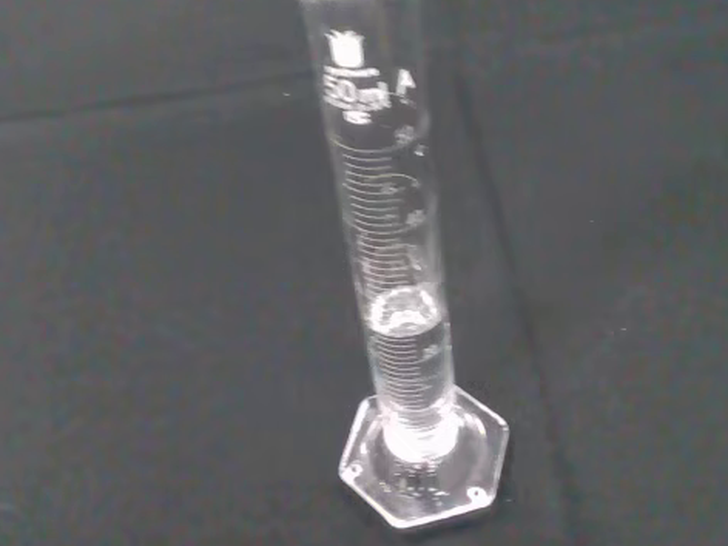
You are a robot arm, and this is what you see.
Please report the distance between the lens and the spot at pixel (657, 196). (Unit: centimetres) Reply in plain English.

The camera is 42.8 centimetres from the spot at pixel (657, 196).

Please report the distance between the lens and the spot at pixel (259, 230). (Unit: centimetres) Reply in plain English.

The camera is 44.7 centimetres from the spot at pixel (259, 230).

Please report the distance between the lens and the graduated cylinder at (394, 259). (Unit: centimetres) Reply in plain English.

The camera is 26.1 centimetres from the graduated cylinder at (394, 259).

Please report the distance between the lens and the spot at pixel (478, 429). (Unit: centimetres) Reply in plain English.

The camera is 34.3 centimetres from the spot at pixel (478, 429).

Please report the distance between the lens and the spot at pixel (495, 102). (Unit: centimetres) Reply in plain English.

The camera is 49.3 centimetres from the spot at pixel (495, 102).

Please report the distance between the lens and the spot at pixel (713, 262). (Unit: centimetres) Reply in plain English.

The camera is 39.6 centimetres from the spot at pixel (713, 262).

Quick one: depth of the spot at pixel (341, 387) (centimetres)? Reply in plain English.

The depth is 37.5 centimetres.

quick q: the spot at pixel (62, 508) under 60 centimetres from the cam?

yes

